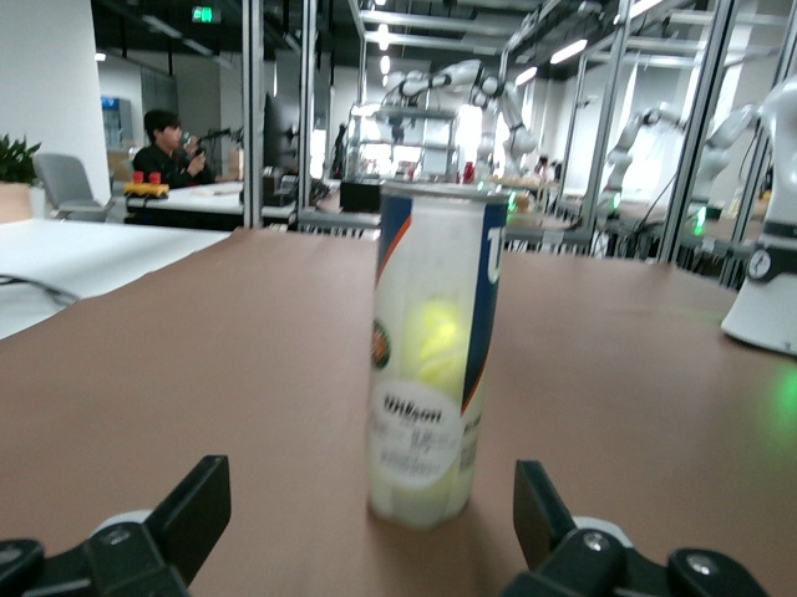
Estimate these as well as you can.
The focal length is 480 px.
- left or right to line up w/ the ball @ (x=426, y=342)?
[a] left
[b] right
- b
- Up or down from the gripper's aim in the wrist cam: how far to the ball @ (x=426, y=342)?
[a] down: 0.03m
[b] up: 0.03m
- b
- Would the ball @ (x=426, y=342) remain out ahead of the end effector after it moves 0.06m forward?
[a] Yes
[b] No
- a
